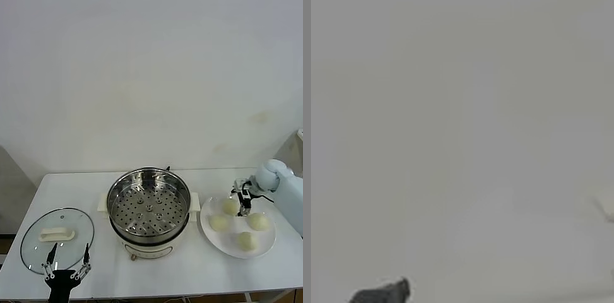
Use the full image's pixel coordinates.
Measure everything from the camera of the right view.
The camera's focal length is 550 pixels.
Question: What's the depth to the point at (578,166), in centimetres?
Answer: 70.4 cm

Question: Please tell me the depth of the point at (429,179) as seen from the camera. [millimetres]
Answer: 726 mm

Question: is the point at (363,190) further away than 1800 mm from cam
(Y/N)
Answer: N

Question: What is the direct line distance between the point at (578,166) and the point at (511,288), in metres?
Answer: 0.185 m

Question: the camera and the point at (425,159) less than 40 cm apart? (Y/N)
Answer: N

